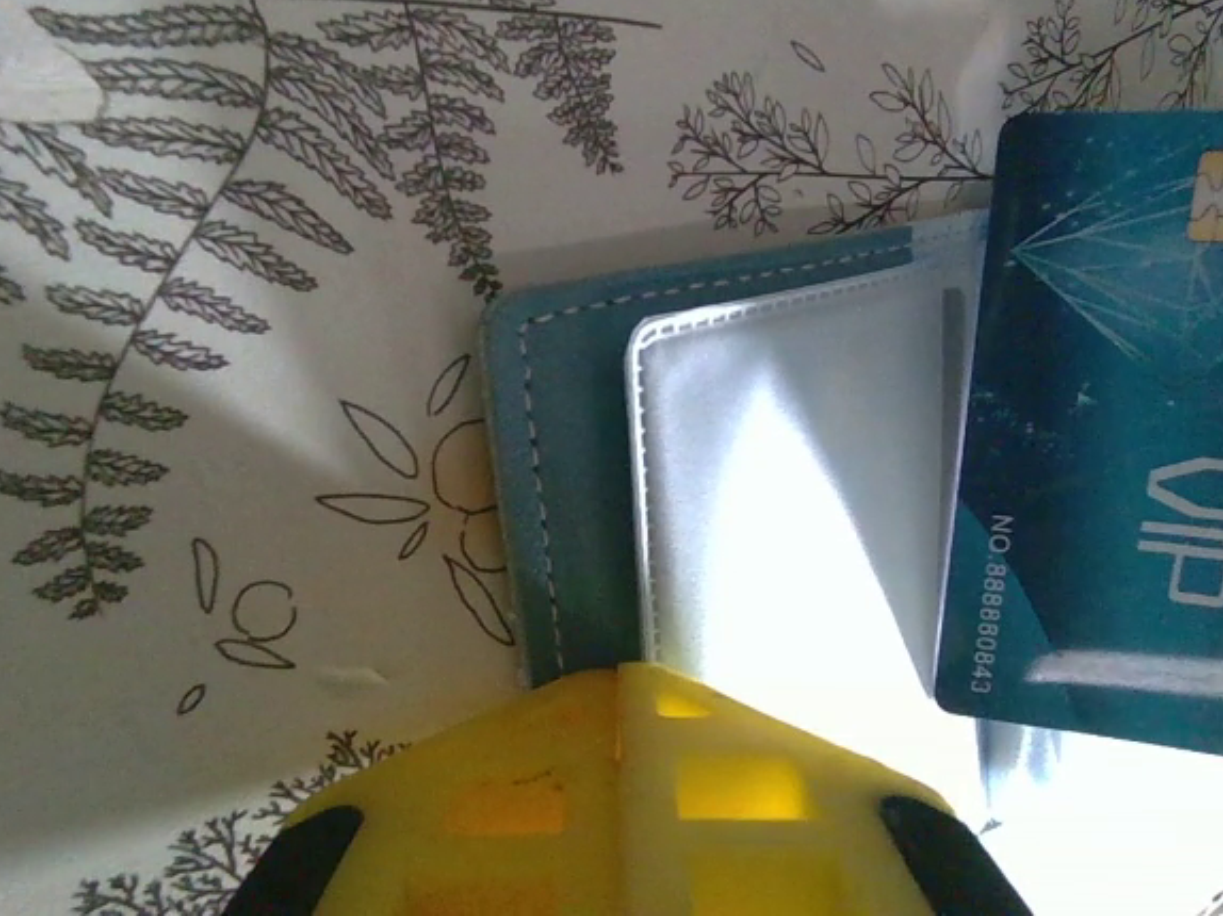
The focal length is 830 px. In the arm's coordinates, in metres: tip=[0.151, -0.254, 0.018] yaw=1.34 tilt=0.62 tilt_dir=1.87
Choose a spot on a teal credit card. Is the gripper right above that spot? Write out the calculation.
Teal credit card: at (1111, 608)
Where the gripper would land: (598, 693)
Gap right in the picture ≈ 0.063 m
Gap up in the picture ≈ 0.004 m
Picture right, in the arm's axes = (cos(yaw), sin(yaw)) = (cos(1.34), sin(1.34)) = (0.229, 0.973)
Picture up, in the arm's axes = (-sin(yaw), cos(yaw)) = (-0.973, 0.229)
Move = gap right · picture right + gap up · picture up = 0.063 · (0.229, 0.973) + 0.004 · (-0.973, 0.229) = (0.011, 0.062) m
Goal = tip + move = (0.151, -0.254) + (0.011, 0.062) = (0.162, -0.192) m
Distance to move = √(0.011² + 0.062²) = 0.063 m
Lined up (within 0.02 m)? 0.063 ≥ 0.02, so no
